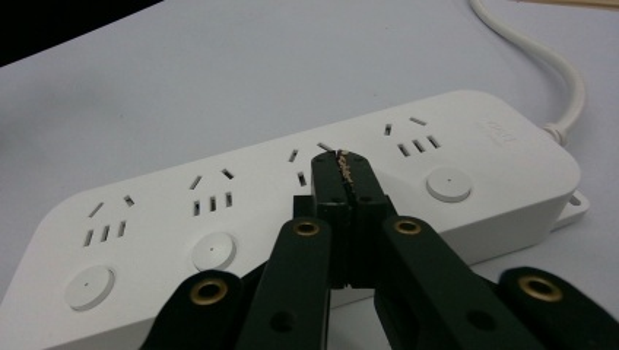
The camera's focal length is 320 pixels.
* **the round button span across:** 0.014 metres
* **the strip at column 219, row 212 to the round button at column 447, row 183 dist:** 0.082 metres
